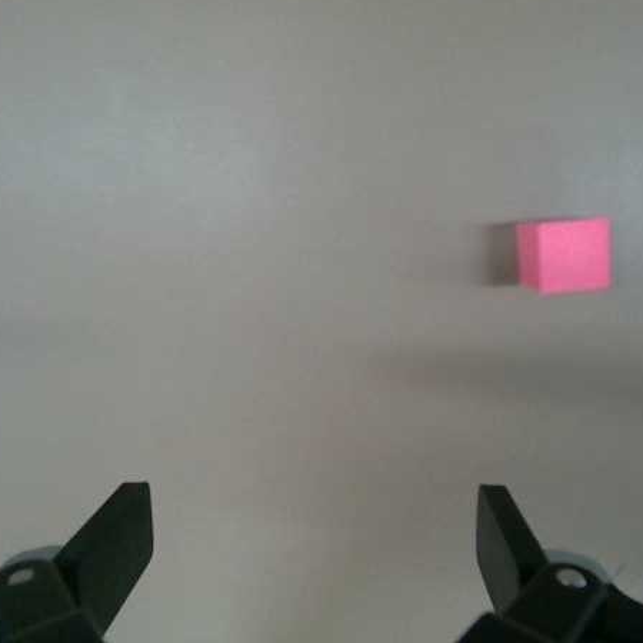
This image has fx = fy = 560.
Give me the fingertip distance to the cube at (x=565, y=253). 37.1 cm
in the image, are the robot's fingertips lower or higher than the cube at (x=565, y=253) lower
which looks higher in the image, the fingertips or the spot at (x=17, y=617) the fingertips
